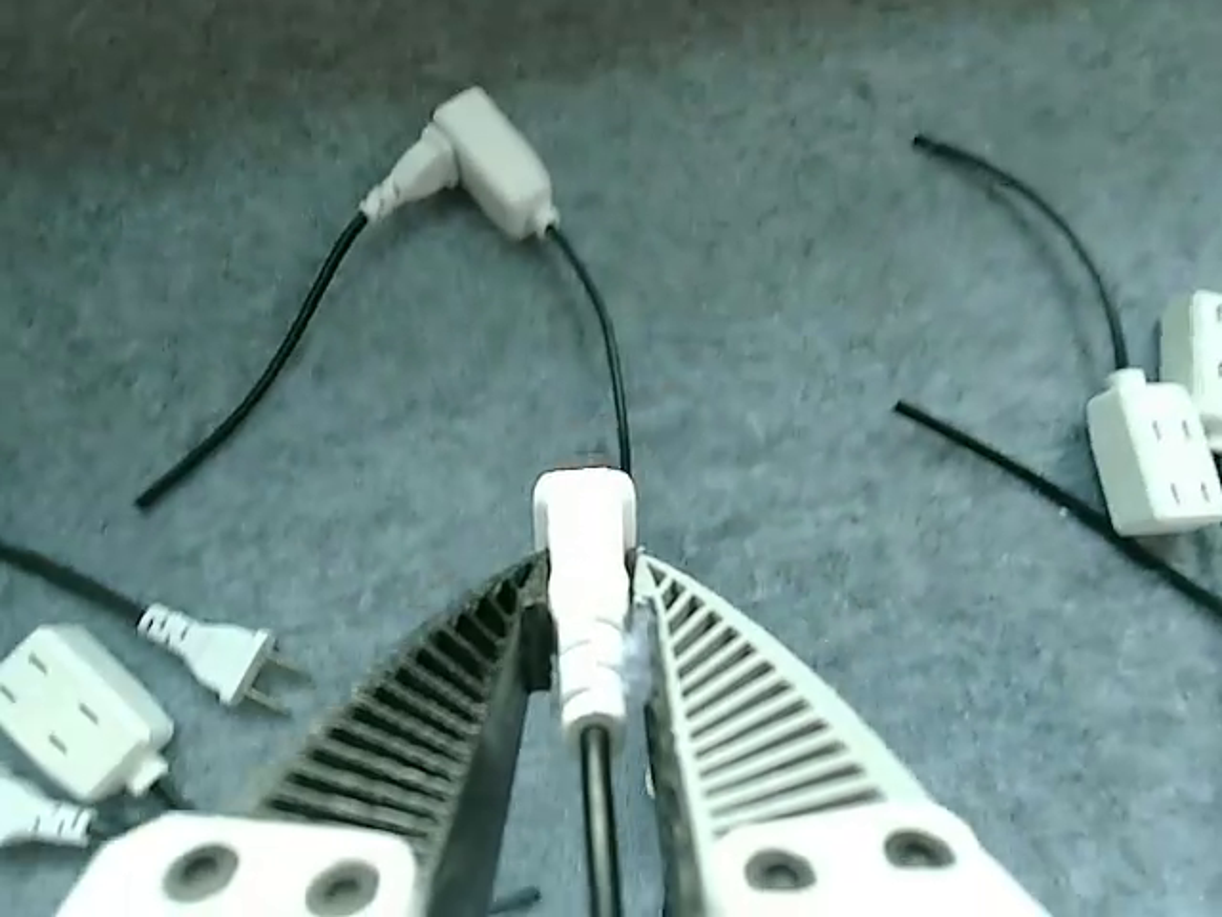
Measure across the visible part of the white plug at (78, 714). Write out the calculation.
Real size ≈ 5.7 cm
Endpoints: (14, 650), (150, 786)
Apparent size = √((150 − 14)² + (786 − 650)²) = 192 px
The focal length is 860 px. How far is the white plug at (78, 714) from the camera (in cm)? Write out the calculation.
Distance = focal length × real size ÷ apparent size = 860 × 5.7 ÷ 192 = 25.5 cm
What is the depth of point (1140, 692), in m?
0.281
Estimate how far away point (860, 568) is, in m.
0.288
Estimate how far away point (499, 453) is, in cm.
29.4
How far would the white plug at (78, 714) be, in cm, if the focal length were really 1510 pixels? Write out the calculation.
Distance = focal length × real size ÷ apparent size = 1510 × 5.7 ÷ 192 = 44.8 cm
